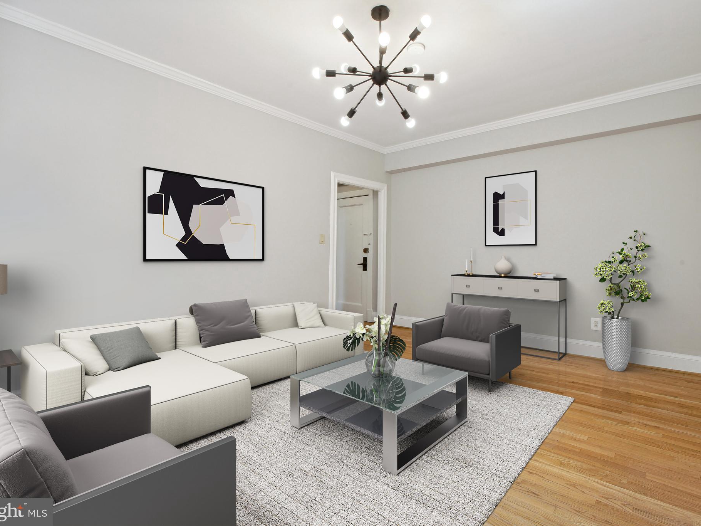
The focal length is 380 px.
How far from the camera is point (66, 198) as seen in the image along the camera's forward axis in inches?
119

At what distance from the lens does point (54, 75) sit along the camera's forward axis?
296 cm

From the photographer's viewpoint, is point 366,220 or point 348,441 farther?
point 366,220

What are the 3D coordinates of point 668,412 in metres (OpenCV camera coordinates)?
(2.39, 1.13, 2.79)

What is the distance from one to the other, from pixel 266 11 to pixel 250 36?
1.19 ft

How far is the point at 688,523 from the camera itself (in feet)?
5.40

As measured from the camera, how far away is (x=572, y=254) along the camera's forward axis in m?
4.40

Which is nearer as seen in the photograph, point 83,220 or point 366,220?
point 83,220

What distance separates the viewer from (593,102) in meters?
4.00

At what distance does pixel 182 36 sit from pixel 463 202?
3810mm

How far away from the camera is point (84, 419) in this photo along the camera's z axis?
1.64 metres

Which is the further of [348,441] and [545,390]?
[545,390]

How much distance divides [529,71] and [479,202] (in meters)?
1.96

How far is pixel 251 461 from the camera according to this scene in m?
2.18

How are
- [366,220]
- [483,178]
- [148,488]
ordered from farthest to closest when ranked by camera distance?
[366,220] → [483,178] → [148,488]

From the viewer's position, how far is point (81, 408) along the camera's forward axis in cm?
164

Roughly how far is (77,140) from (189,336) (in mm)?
1826

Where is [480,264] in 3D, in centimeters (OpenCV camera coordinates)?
(178, 2, 515)

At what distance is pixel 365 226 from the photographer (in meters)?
6.53

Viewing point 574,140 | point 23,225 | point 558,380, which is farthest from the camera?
point 574,140

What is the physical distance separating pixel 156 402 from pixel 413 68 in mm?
2713

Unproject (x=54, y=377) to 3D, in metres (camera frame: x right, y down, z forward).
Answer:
(-1.72, 0.67, 2.26)

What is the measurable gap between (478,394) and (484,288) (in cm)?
185
